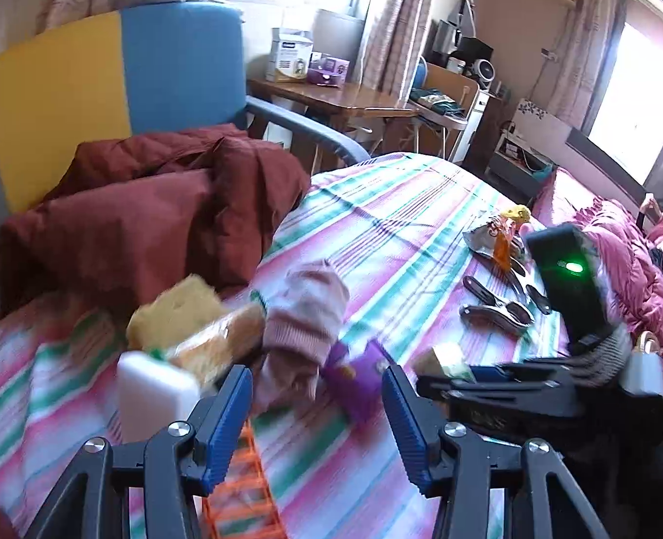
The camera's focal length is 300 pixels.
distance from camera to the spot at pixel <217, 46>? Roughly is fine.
Looks like 65 cm.
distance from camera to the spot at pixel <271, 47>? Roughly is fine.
Looks like 92 cm.
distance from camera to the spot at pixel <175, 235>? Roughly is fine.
Looks like 25 cm.
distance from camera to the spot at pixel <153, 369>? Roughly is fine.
Looks like 13 cm.
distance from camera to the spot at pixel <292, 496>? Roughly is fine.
Looks like 16 cm.
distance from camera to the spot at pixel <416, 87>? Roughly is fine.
Looks like 170 cm.
